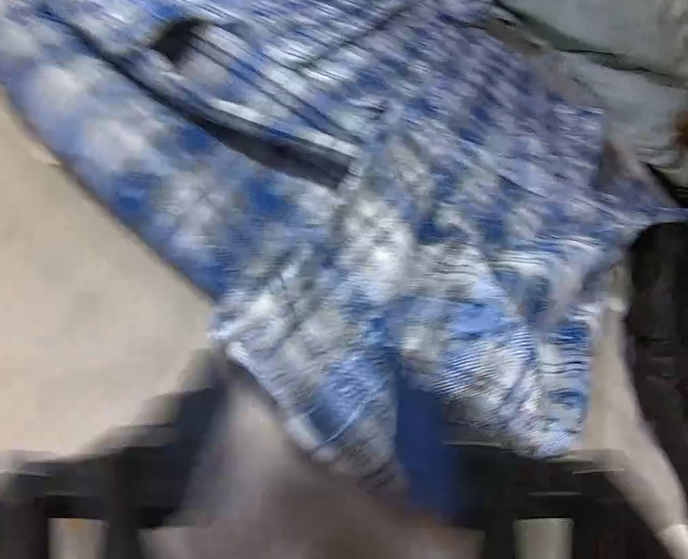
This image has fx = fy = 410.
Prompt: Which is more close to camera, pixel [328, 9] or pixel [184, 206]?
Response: The nearer one is pixel [184, 206].

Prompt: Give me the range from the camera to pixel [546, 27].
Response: Depth: 53 cm.

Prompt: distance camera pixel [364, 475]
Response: About 14 cm from the camera.

